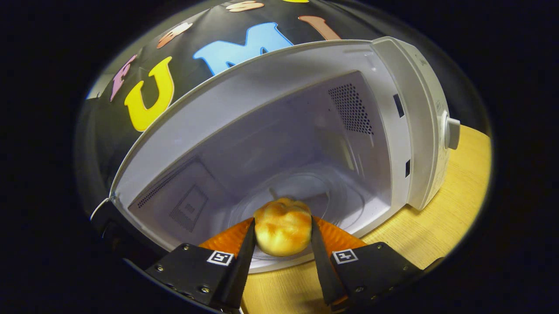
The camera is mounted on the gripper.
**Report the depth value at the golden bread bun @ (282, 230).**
110 mm

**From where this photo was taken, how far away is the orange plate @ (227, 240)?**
90 mm

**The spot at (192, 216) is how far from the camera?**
173 mm

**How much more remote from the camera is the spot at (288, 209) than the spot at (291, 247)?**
31 mm

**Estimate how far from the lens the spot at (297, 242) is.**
104 mm

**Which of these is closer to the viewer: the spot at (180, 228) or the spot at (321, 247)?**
the spot at (321, 247)

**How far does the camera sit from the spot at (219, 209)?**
248 mm

